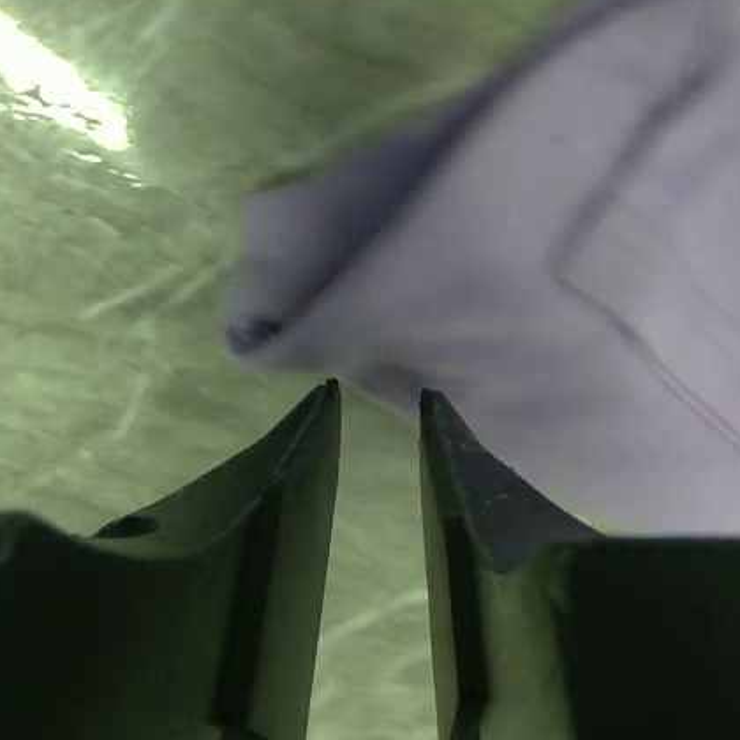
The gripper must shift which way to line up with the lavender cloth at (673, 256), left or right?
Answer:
right
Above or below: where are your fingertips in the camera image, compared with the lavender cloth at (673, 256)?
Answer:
below
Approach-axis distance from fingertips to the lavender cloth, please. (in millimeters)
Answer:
35mm
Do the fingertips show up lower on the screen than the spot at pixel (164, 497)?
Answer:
no
